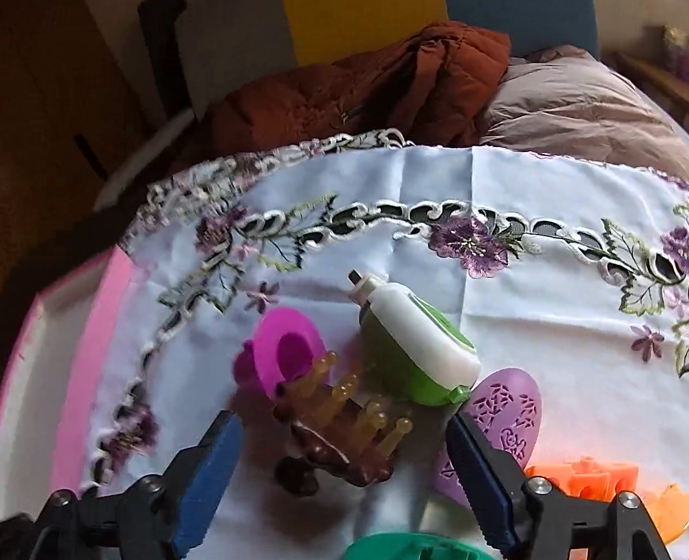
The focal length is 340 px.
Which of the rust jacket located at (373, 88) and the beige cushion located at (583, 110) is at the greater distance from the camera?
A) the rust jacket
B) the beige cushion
A) the rust jacket

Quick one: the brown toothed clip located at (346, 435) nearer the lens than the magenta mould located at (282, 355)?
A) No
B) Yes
B) Yes

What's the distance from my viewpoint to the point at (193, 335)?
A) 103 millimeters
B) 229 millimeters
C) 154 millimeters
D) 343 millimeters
B) 229 millimeters

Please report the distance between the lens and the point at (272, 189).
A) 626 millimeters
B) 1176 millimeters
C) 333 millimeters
C) 333 millimeters

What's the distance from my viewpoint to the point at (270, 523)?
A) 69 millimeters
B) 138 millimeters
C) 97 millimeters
B) 138 millimeters

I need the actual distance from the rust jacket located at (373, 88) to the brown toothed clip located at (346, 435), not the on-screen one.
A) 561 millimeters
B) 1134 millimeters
A) 561 millimeters

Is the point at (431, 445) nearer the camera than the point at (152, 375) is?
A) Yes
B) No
A) Yes

